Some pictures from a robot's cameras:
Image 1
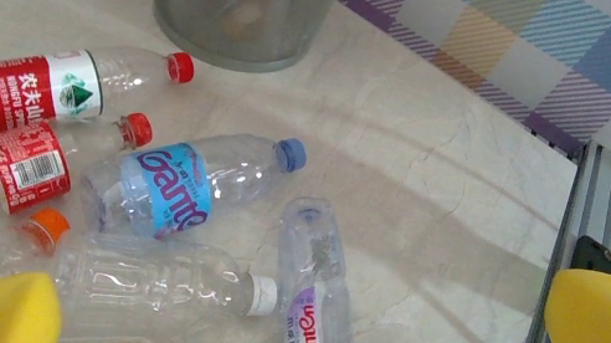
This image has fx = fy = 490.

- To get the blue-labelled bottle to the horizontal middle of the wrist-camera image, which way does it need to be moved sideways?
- Right
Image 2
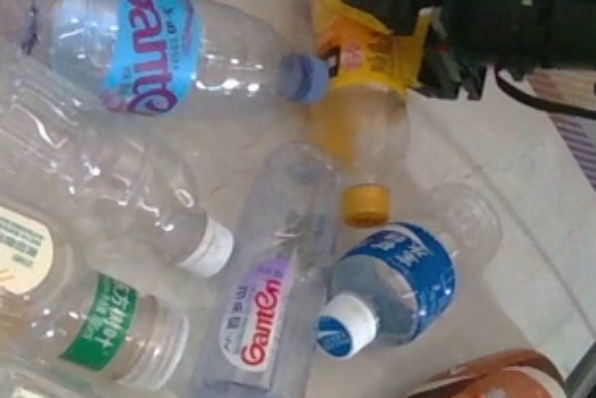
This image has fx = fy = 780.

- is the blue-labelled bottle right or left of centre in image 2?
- Right
